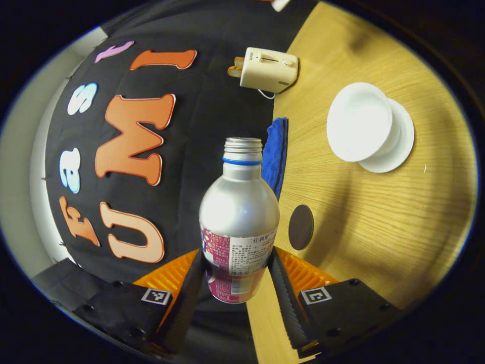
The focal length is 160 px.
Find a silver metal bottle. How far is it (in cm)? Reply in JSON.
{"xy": [239, 217], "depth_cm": 9.5}
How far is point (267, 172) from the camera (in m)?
0.452
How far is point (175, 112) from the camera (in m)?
0.503
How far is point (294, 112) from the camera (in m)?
0.364
